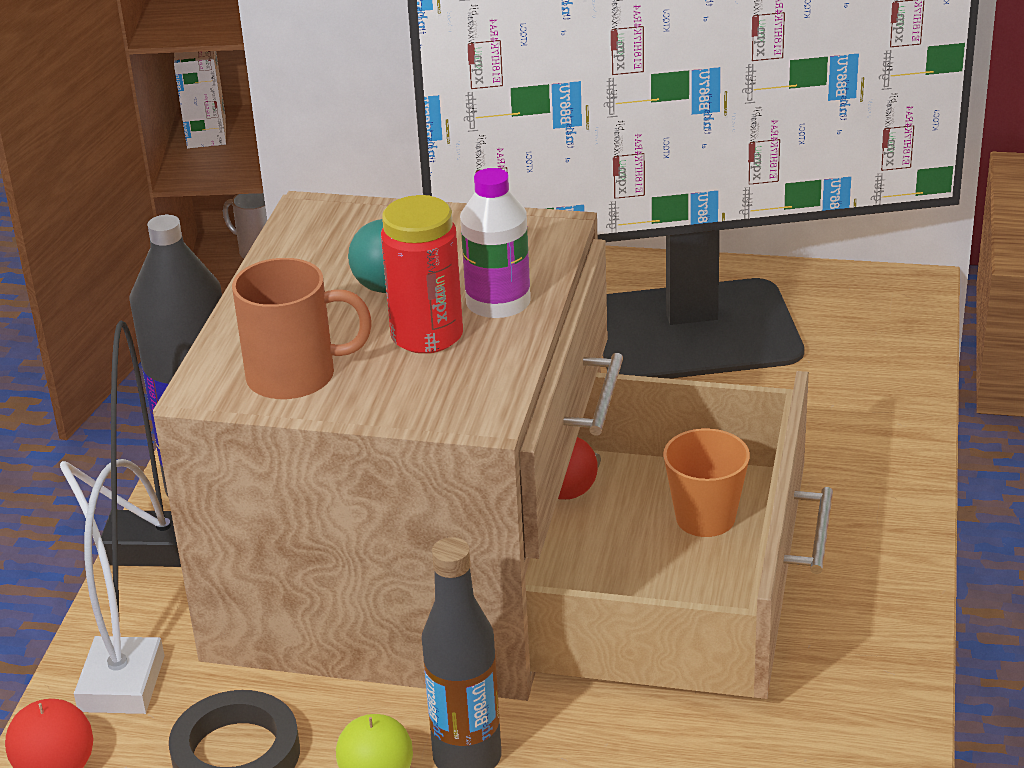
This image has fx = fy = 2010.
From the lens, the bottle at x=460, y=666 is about 1.6 m away.
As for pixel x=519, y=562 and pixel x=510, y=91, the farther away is pixel x=510, y=91.
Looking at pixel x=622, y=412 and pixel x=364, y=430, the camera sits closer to pixel x=364, y=430.
